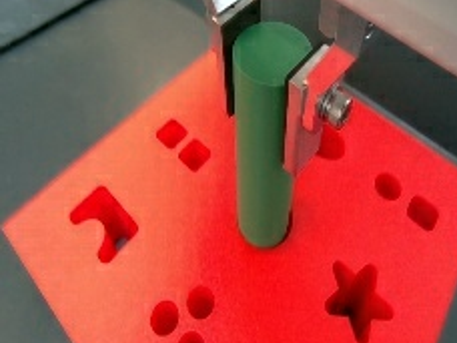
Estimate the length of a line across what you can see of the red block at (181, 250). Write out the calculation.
Real size ≈ 25.1 cm
Endpoints: (30, 200), (437, 336)
Apparent size = √((437 - 30)² + (336 - 200)²) = 429 px
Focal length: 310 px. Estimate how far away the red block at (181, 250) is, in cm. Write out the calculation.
Distance from the camera = focal length × real size / apparent size = 310 × 25.1 / 429 = 18.1 cm
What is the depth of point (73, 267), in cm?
17.9
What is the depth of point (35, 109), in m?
0.313
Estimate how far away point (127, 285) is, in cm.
17.5
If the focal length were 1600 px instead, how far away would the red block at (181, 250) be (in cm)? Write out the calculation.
Distance from the camera = focal length × real size / apparent size = 1600 × 25.1 / 429 = 93.6 cm
